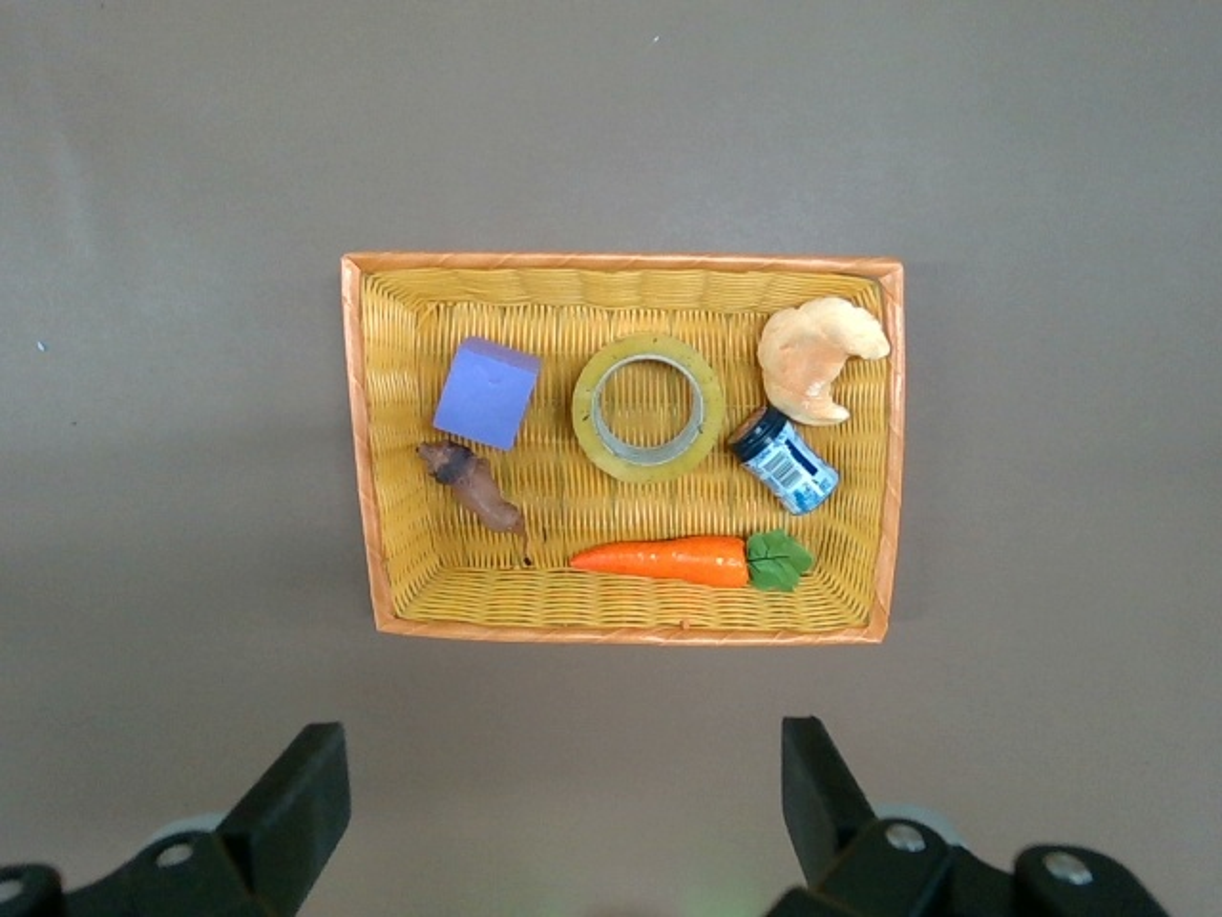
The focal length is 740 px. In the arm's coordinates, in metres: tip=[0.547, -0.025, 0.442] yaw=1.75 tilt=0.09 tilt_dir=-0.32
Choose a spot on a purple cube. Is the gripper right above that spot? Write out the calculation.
Purple cube: at (485, 396)
Spot straight below the gripper: (618, 431)
Gap right in the image ~ -0.093 m
Gap up in the image ~ 0.035 m
Image right, in the arm's axes = (cos(yaw), sin(yaw)) = (cos(1.75), sin(1.75)) = (-0.178, 0.984)
Image up, in the arm's axes = (-sin(yaw), cos(yaw)) = (-0.984, -0.178)
Move = gap right * image right + gap up * image up = -0.093 * (-0.178, 0.984) + 0.035 * (-0.984, -0.178) = (-0.018, -0.098) m
Target = tip + move = (0.547, -0.025) + (-0.018, -0.098) = (0.529, -0.123) m
Distance to move = sqrt((-0.018)**2 + (-0.098)**2) = 0.100 m
Lined up (within 0.02 m)? 0.100 >= 0.02, so no
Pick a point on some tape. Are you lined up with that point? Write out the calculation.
Tape: at (631, 463)
Spot straight below the gripper: (618, 431)
Gap right in the image ~ 0.010 m
Gap up in the image ~ -0.020 m
Image right, in the arm's axes = (cos(yaw), sin(yaw)) = (cos(1.75), sin(1.75)) = (-0.178, 0.984)
Image up, in the arm's axes = (-sin(yaw), cos(yaw)) = (-0.984, -0.178)
Move = gap right * image right + gap up * image up = 0.010 * (-0.178, 0.984) + (-0.020) * (-0.984, -0.178) = (0.018, 0.013) m
Target = tip + move = (0.547, -0.025) + (0.018, 0.013) = (0.565, -0.012) m
Distance to move = sqrt(0.018**2 + 0.013**2) = 0.022 m
Lined up (within 0.02 m)? 0.022 >= 0.02, so no
